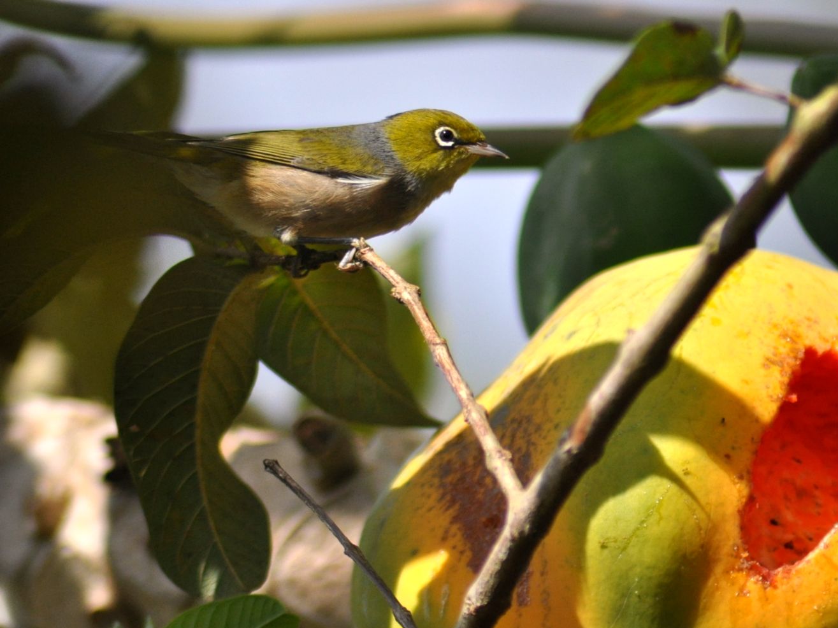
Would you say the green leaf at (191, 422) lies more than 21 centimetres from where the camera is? Yes
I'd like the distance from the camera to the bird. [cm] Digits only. 52.0
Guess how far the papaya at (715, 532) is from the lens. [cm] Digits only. 37.9
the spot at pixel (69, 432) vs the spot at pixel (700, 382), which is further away spot at pixel (69, 432)
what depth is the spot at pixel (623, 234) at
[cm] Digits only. 54.4
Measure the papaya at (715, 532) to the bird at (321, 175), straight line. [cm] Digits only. 19.9
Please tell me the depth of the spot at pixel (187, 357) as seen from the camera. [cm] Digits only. 45.4
